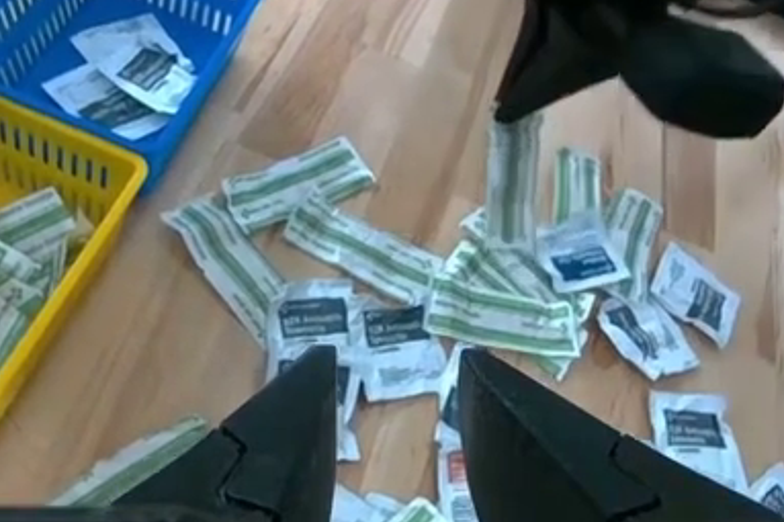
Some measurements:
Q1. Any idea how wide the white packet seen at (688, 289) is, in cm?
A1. 5.7 cm

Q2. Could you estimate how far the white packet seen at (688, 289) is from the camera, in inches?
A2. 15.8 in

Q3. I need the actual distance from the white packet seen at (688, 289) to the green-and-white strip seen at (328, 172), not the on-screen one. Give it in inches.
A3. 9.0 in

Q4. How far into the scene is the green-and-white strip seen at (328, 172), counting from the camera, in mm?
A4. 378 mm

